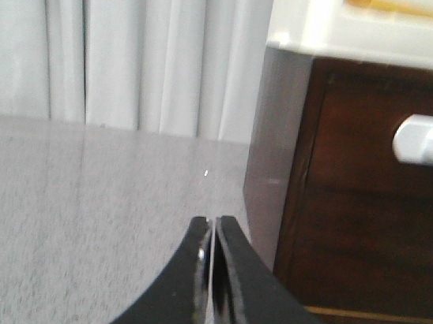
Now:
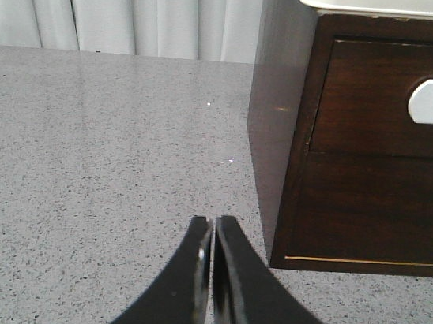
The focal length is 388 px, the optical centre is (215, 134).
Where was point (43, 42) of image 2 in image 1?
[52, 114]
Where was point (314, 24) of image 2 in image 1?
[310, 65]
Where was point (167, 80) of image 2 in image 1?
[167, 151]
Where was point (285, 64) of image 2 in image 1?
[283, 112]
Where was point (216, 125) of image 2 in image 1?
[213, 190]
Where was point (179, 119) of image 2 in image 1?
[178, 183]
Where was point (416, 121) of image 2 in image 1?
[403, 158]
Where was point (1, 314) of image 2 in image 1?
out of view
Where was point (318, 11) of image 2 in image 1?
[312, 56]
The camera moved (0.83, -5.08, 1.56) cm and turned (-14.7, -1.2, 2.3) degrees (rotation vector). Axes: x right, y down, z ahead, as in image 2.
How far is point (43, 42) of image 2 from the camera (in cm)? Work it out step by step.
Same point in image 1: (52, 114)
Lens distortion: small
Corrected for the turn = (52, 114) rotated by (14.7, 1.2, -2.3) degrees = (52, 18)
Shift in y = 18 − 42 = -24 px
Pixels from centre = 18 − 134 = -116 px
Depth = (focal length × move down − pixels from centre × move ahead) ÷ shift = (388 × (-5.08) − (-116) × 1.56) ÷ (-24) = (-1971.04 − (-180.96)) ÷ (-24) = -1790.08 ÷ (-24) = 74.6 cm
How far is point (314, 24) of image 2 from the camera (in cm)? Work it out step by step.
Same point in image 1: (310, 65)
Lens distortion: small
Corrected for the turn = (310, 65) rotated by (14.7, 1.2, -2.3) degrees = (322, -50)
Shift in y = -50 − 24 = -74 px
Pixels from centre = -50 − 134 = -184 px
Depth = (focal length × move down − pixels from centre × move ahead) ÷ shift = (388 × (-5.08) − (-184) × 1.56) ÷ (-74) = (-1971.04 − (-287.04)) ÷ (-74) = -1684 ÷ (-74) = 22.8 cm
